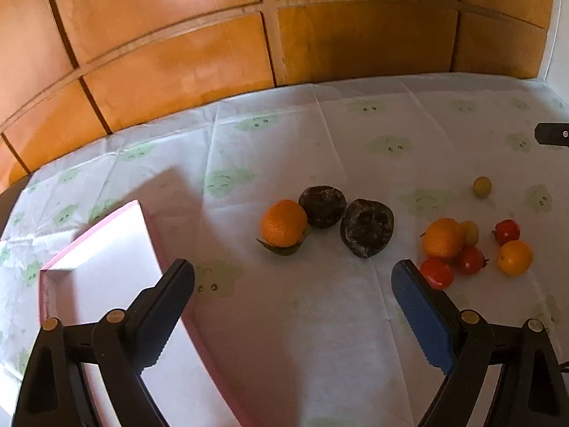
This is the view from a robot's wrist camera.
Question: Horizontally speaking, is the orange seen at column 283, row 223 between the tomatoes and the left edge of the image?
[A] yes [B] no
Answer: [A] yes

Question: If x runs from the photo's left edge rightward, is the orange seen at column 283, row 223's x minus the tomatoes's x positive?
[A] yes [B] no
Answer: [B] no

